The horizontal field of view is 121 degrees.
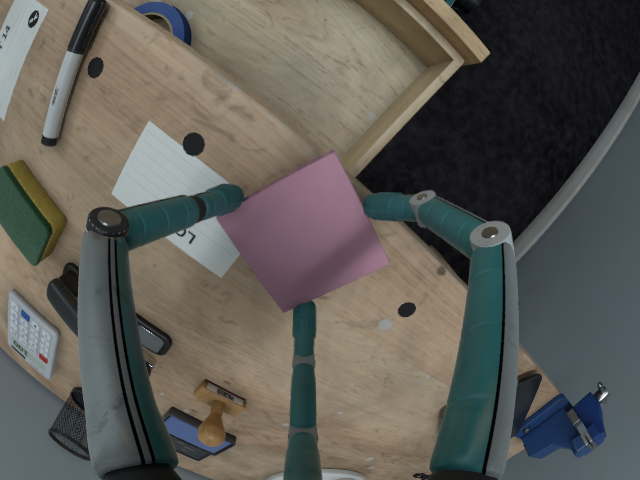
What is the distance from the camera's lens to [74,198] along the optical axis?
0.219 meters

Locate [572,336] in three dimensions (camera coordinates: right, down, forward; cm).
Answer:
(88.9, 34.0, 76.5)

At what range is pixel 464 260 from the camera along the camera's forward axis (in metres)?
1.283

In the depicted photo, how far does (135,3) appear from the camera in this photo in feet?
0.870

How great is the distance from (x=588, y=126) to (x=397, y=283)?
62.48 inches

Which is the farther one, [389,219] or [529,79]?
[529,79]

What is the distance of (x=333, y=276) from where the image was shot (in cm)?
18.3

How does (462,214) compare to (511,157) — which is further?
(511,157)

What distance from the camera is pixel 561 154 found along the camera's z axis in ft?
3.520

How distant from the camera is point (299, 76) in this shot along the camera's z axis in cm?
32.9

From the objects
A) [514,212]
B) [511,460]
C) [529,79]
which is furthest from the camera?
[514,212]

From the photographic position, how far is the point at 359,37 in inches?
12.20

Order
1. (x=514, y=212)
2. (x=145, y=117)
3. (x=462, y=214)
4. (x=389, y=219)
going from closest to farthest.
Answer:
(x=462, y=214)
(x=389, y=219)
(x=145, y=117)
(x=514, y=212)

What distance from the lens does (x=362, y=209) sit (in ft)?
0.546

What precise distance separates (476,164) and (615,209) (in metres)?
0.674

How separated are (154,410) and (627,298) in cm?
124.3

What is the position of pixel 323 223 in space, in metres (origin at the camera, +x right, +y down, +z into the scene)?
(0.002, -0.009, 0.169)

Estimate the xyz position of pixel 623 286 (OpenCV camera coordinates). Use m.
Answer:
(1.065, 0.163, 0.668)

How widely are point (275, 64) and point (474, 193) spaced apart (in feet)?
3.568

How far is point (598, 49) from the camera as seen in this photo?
830 millimetres

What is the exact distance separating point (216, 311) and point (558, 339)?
1.134 metres

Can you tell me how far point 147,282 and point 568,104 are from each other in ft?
5.403
